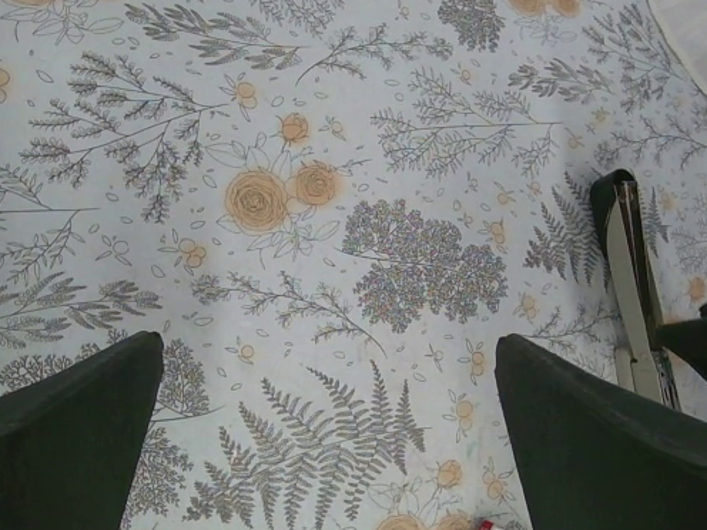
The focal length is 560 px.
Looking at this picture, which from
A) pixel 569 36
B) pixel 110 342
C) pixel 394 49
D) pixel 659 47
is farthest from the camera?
pixel 659 47

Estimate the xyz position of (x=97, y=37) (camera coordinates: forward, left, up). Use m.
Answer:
(0.321, 0.150, 0.133)

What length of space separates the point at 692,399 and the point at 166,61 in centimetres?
48.0

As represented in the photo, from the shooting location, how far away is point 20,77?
0.303 metres

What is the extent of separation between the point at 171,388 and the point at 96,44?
0.205 metres

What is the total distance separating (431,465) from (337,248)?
0.514ft

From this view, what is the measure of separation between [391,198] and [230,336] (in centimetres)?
14.2

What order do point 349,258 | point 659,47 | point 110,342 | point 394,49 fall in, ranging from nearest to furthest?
1. point 110,342
2. point 349,258
3. point 394,49
4. point 659,47

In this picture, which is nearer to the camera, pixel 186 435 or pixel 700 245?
pixel 186 435

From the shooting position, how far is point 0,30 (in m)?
0.302

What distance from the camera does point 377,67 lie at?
0.390m

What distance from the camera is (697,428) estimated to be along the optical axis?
3.35 inches

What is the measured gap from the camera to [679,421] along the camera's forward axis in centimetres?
8.8

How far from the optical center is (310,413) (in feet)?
1.117

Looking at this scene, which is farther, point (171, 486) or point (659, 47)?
point (659, 47)

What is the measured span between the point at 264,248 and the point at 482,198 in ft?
0.552

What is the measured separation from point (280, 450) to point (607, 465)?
268mm

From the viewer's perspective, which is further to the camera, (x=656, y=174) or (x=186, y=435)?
(x=656, y=174)

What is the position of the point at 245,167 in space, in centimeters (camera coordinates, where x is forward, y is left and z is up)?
(34.5, 6.7, 6.1)

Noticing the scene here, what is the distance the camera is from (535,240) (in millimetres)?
423

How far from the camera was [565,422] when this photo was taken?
0.106 meters

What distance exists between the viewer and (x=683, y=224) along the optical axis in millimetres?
487

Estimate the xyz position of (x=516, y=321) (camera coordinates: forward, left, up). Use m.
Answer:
(0.408, -0.119, -0.041)
